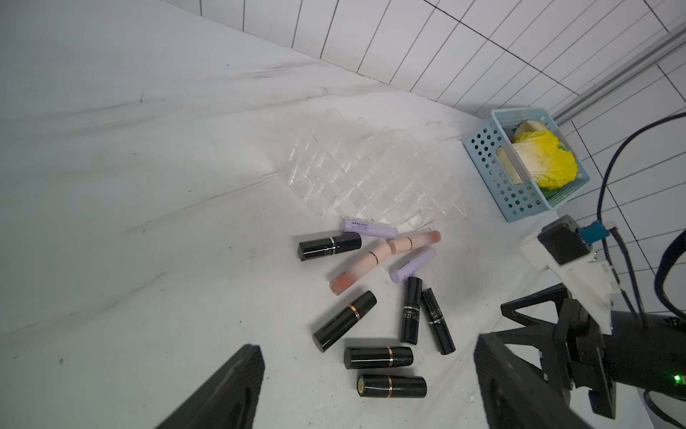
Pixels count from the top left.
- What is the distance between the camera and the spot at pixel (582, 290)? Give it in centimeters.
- 21.5 centimeters
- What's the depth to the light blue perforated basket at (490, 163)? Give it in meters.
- 0.483 meters
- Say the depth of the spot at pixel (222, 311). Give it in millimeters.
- 225 millimeters
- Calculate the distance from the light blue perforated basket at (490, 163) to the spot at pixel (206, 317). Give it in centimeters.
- 51.8 centimeters
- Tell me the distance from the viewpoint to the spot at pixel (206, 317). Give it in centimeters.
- 21.8 centimeters
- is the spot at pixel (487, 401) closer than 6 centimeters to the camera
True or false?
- False
